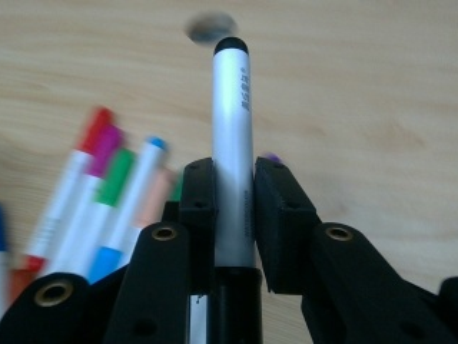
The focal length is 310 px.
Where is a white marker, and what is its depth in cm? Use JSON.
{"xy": [231, 116], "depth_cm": 11.1}
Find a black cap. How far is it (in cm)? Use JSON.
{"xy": [234, 45], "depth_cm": 12.6}
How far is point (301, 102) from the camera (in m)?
0.249
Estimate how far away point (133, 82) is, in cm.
29.0
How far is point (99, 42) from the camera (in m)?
0.329
